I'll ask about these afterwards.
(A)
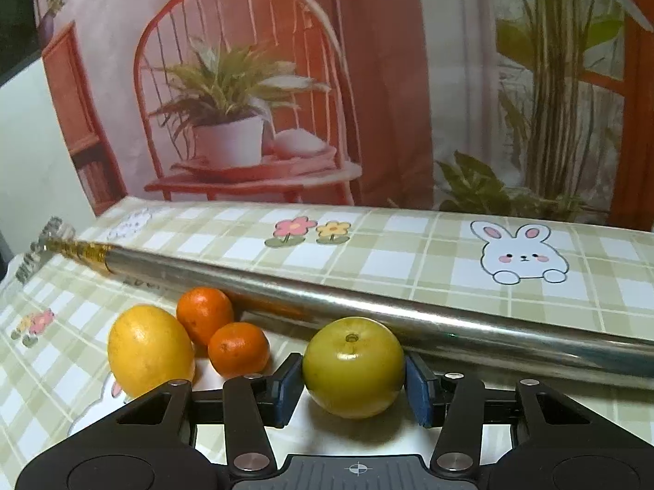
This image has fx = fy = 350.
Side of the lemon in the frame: left.
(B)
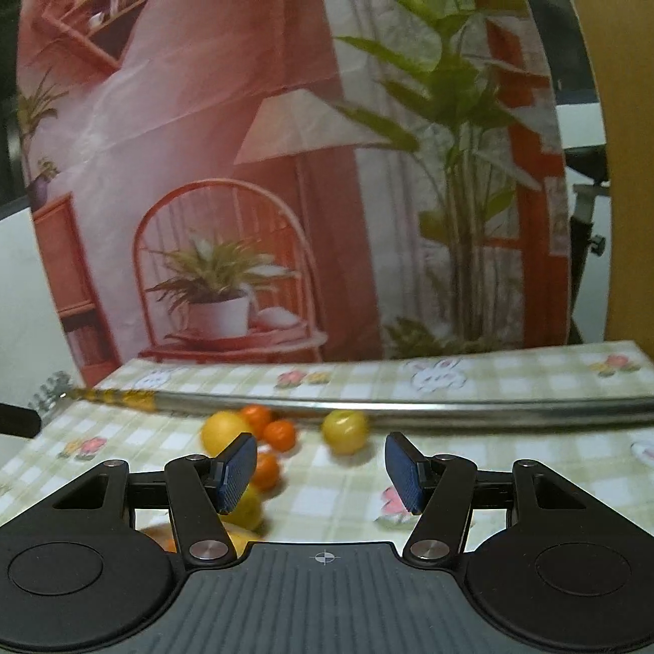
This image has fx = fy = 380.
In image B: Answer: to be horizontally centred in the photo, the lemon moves right.
